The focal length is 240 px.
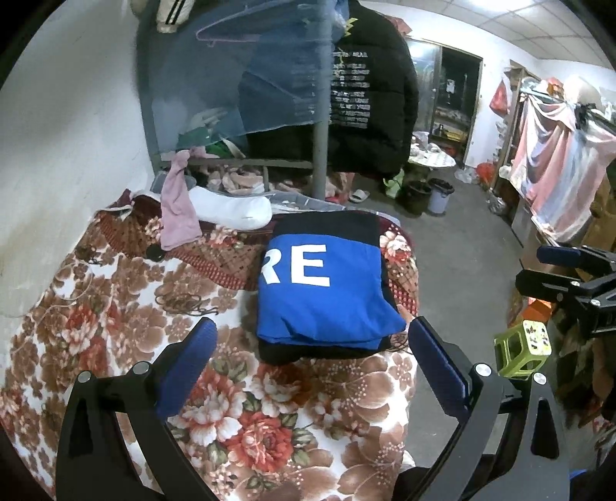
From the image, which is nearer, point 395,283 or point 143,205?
point 395,283

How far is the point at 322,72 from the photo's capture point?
0.566 meters

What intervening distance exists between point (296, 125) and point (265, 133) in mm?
165

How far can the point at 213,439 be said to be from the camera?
1.070 ft

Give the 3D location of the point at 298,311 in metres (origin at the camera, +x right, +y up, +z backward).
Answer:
(-0.024, -0.103, -0.411)

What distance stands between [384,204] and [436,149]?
3.106 feet

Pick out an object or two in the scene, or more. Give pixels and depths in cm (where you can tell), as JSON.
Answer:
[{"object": "white roll", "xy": [231, 210], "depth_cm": 81.7}, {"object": "black jacket", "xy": [370, 96], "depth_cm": 63.6}, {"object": "floral bed cover", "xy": [116, 328], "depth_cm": 48.8}, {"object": "green stool", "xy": [524, 349]}, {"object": "pink cloth", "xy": [177, 208], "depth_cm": 82.4}, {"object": "metal post", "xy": [322, 127], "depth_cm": 69.7}]

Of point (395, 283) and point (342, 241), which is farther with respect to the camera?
point (395, 283)

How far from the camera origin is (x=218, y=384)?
42.0 centimetres

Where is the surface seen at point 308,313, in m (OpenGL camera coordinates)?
(-0.006, -0.108, -0.413)

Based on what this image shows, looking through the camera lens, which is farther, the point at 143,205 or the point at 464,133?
the point at 464,133

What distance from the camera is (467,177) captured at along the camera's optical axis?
9.126ft

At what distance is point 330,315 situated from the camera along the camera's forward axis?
1.376 feet

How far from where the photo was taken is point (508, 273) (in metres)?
1.470

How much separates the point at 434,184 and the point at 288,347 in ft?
6.822

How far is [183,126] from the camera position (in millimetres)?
851

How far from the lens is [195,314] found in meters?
0.571

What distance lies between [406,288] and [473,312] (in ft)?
3.466
